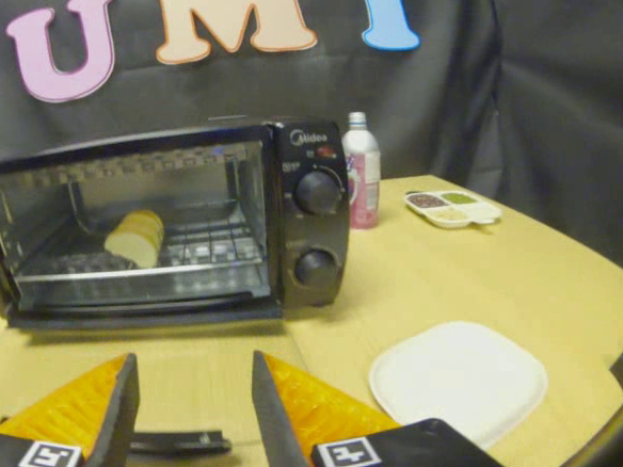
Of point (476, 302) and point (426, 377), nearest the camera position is point (426, 377).
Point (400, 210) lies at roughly sixty-two centimetres from the camera.
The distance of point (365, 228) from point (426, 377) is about thirty-two centimetres.
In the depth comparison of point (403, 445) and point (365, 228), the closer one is point (403, 445).
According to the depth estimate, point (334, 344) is thirty-one centimetres from the camera.
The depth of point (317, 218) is twenty-eight centimetres.
